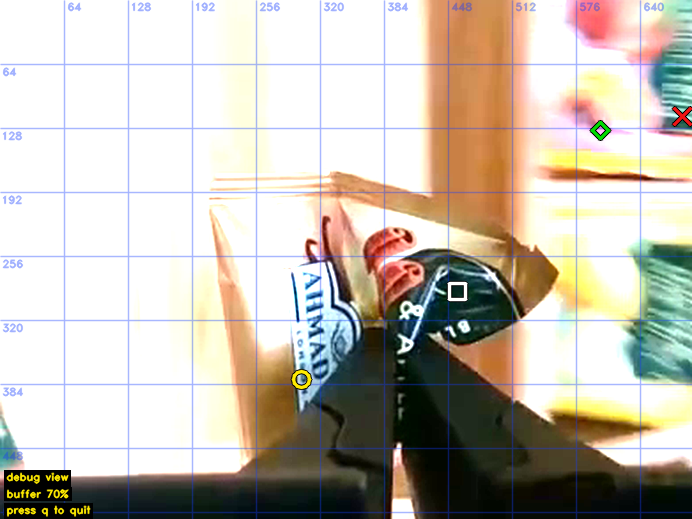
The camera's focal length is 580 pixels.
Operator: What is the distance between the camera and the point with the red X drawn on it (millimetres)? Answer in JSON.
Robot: {"result_mm": 158}
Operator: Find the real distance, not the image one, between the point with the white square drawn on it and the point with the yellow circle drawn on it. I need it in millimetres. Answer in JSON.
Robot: {"result_mm": 33}
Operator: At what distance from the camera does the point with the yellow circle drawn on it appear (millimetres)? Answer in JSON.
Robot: {"result_mm": 104}
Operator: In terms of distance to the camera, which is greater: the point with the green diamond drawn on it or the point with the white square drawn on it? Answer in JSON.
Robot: {"result": "point with the green diamond drawn on it"}
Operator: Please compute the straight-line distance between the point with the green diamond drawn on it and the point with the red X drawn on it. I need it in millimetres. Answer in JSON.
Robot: {"result_mm": 21}
